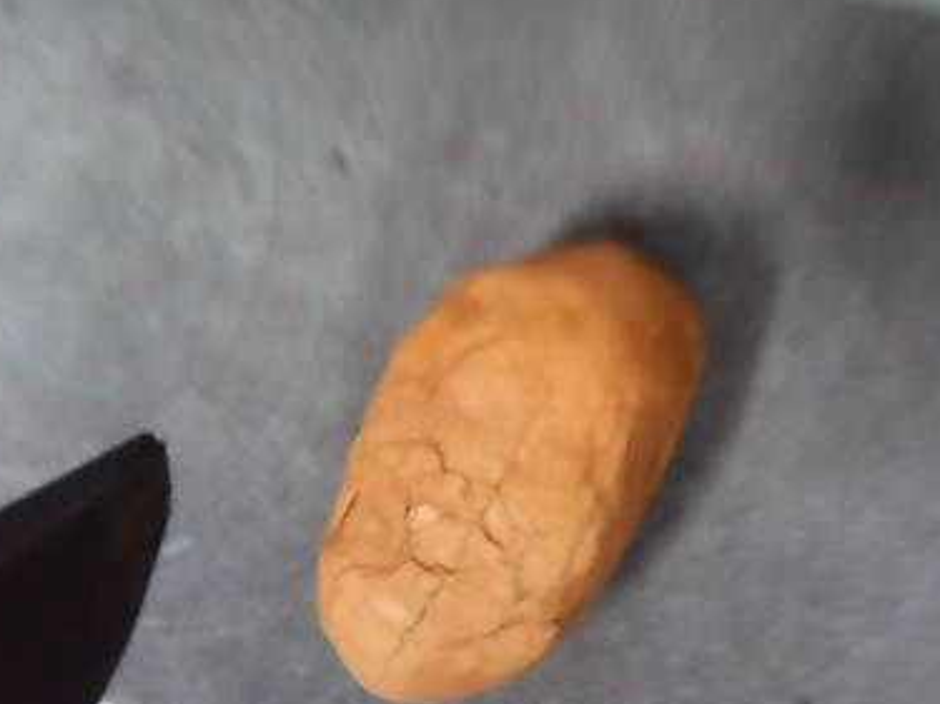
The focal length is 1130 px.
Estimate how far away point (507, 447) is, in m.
0.19
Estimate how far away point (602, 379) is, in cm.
18.9
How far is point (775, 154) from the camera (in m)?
0.22
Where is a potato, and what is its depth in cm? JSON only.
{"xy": [527, 412], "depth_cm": 19.0}
